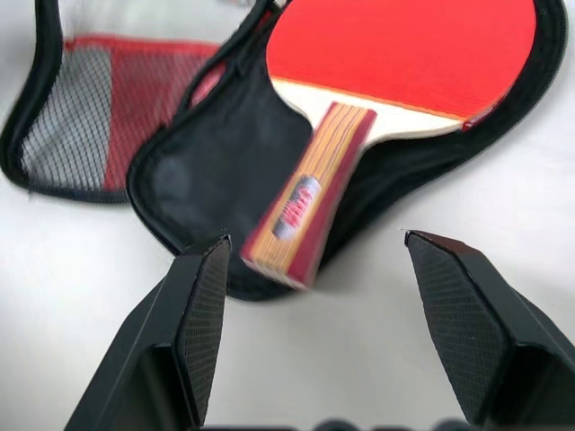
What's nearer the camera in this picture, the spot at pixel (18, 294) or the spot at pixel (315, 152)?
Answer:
The spot at pixel (315, 152).
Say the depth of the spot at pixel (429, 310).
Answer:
About 94 millimetres.
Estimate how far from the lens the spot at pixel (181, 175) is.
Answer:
About 204 millimetres.
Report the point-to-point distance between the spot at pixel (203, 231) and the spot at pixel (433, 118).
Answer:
About 131 millimetres.
